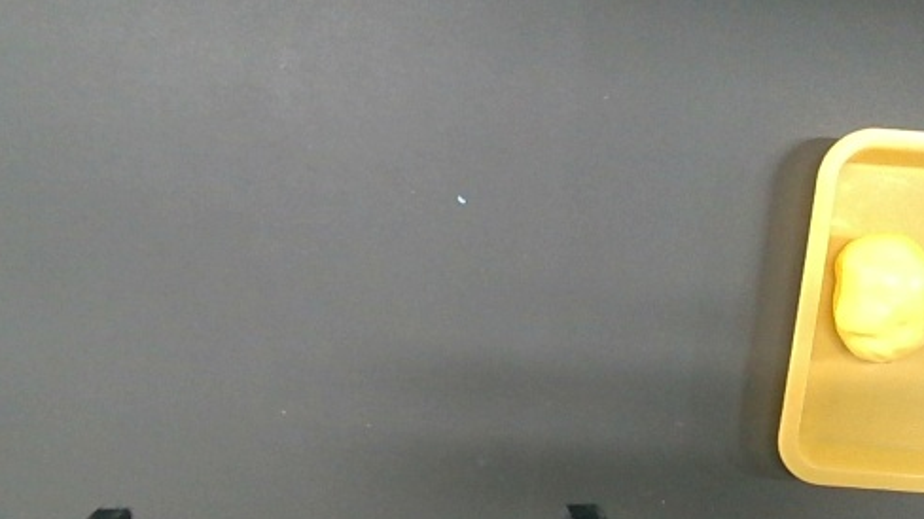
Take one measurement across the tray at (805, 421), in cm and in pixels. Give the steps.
Actual span ≈ 26.4 cm
Opposite edges: (886, 490), (911, 131)
Span in the image = sqrt((911 - 886)^2 + (490 - 131)^2) = 360 px
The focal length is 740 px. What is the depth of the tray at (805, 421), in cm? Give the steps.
Depth = focal length * actual span / span in the image = 740 * 26.4 / 360 = 54.3 cm
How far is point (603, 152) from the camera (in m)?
0.538
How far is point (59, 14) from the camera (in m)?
0.534
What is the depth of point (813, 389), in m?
0.554
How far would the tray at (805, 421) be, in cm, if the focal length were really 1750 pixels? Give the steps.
Depth = focal length * actual span / span in the image = 1750 * 26.4 / 360 = 128.3 cm
